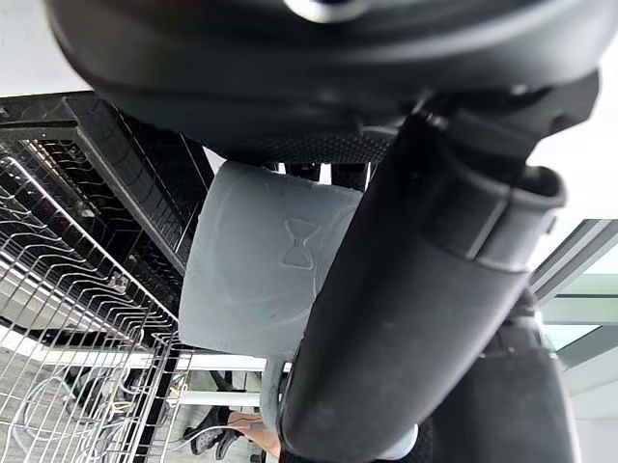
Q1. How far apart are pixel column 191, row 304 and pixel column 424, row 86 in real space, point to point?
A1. 9.6 cm

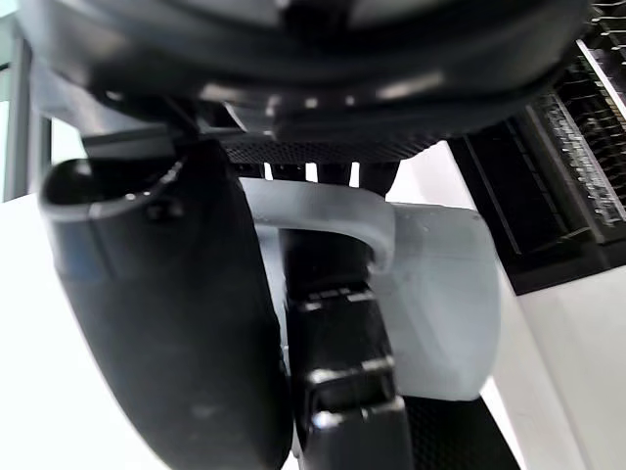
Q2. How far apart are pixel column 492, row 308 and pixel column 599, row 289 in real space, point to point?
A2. 26.9 cm

